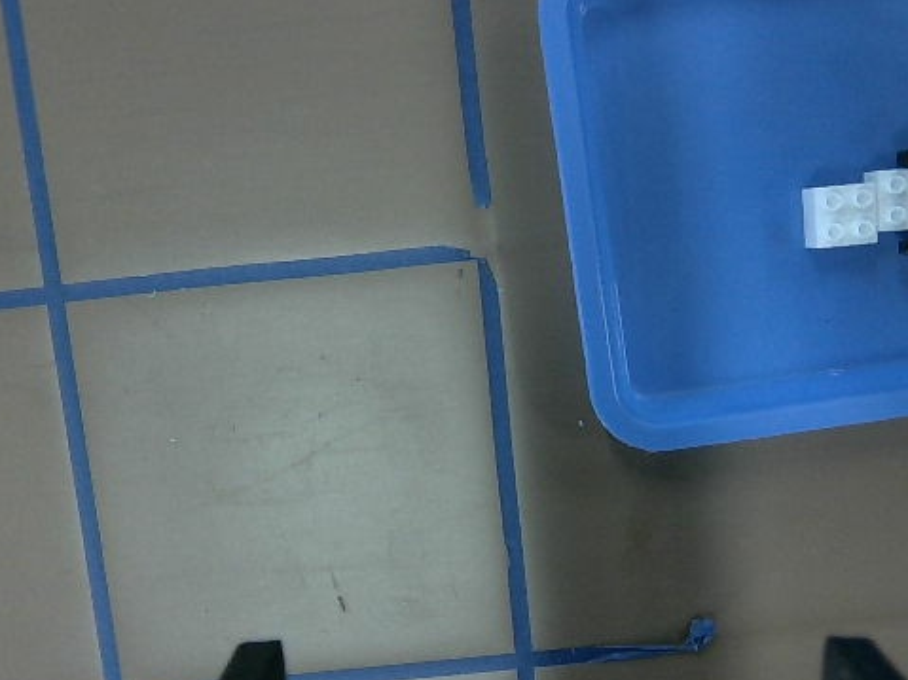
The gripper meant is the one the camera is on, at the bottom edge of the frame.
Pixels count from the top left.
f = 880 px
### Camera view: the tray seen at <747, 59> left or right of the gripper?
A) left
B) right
B) right

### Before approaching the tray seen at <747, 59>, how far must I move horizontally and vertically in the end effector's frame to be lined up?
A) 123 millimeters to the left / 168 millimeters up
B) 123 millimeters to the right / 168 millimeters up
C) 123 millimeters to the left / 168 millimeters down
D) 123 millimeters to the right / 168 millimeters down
B) 123 millimeters to the right / 168 millimeters up

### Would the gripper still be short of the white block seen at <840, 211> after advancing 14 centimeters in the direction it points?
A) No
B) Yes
B) Yes

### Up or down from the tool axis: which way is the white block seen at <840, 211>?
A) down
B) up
B) up

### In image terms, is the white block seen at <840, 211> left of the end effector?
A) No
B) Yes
A) No

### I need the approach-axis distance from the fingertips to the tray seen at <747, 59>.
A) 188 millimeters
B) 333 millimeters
B) 333 millimeters

